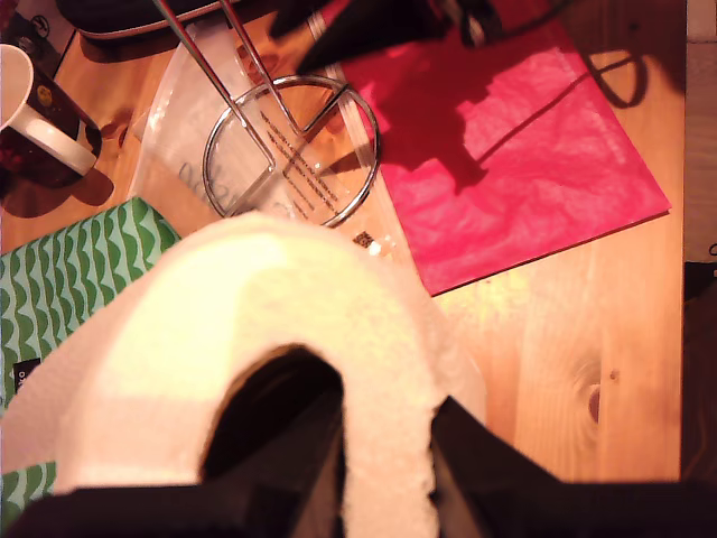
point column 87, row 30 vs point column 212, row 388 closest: point column 212, row 388
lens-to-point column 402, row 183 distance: 358 mm
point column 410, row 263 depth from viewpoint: 339 mm
